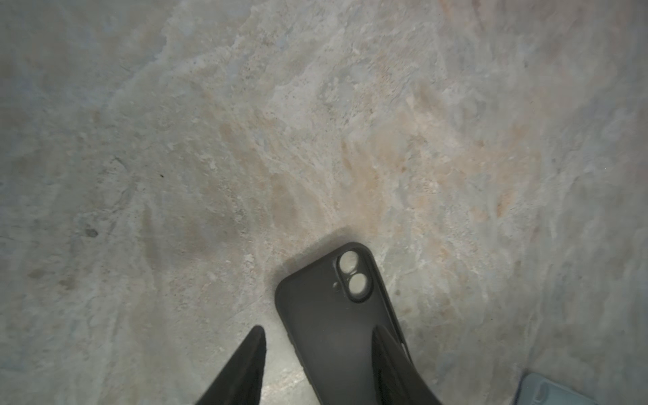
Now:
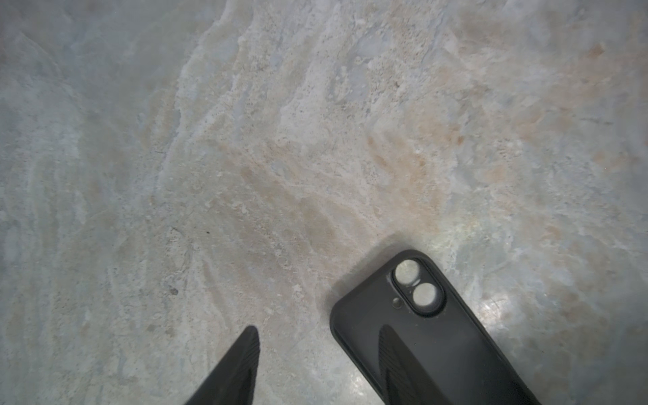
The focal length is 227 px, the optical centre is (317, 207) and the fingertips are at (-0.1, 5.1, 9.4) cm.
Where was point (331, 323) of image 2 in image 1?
[275, 299]
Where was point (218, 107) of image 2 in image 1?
[213, 55]
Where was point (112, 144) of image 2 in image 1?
[56, 31]
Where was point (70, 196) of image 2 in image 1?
out of view
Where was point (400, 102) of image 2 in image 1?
[371, 125]
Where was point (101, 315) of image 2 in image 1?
out of view
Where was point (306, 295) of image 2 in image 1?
[257, 266]
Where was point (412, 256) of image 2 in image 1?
[355, 248]
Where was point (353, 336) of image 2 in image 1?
[292, 313]
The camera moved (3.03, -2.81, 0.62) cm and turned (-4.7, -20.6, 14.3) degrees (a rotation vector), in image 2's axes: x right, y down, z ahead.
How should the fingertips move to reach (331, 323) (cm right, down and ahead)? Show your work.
Match in image 1: (275, 299)
Lens distortion: small
Corrected for the turn = (275, 299) rotated by (4.7, 20.6, -14.3) degrees = (378, 276)
Disparity in x = 378 - 331 = 47 px
Pixels from centre = 378 - 317 = 61 px
Depth = (focal length * move right - pixels from centre * move ahead) / disparity = (227 * 3.03 - 61 * 0.62) / 47 = (687.81 - 37.82) / 47 = 649.99 / 47 = 13.8 cm
Right of the camera ~ 0.8 cm
Down from the camera ~ 6.6 cm
From the fingertips = (right, down, depth) - fingertips = (0.8, 6.6, 13.8) - (-0.1, 5.1, 9.4) = (0.9, 1.5, 4.4) cm
Would closing now pinch that exact spot? no
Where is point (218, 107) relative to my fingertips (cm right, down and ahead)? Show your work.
Match in image 1: (213, 55)
Lens distortion: small
Corrected for the turn = (213, 55) rotated by (4.7, 20.6, -14.3) degrees = (264, 66)
Disparity in x = 264 - 218 = 46 px
Pixels from centre = 264 - 317 = -53 px
Depth = (focal length * move right - pixels from centre * move ahead) / disparity = (227 * 3.03 - (-53) * 0.62) / 46 = (687.81 - (-32.86)) / 46 = 720.67 / 46 = 15.7 cm
Right of the camera ~ -6.9 cm
Down from the camera ~ -6.5 cm
From the fingertips = (right, down, depth) - fingertips = (-6.9, -6.5, 15.7) - (-0.1, 5.1, 9.4) = (-6.8, -11.6, 6.3) cm
Would closing now pinch that exact spot? no
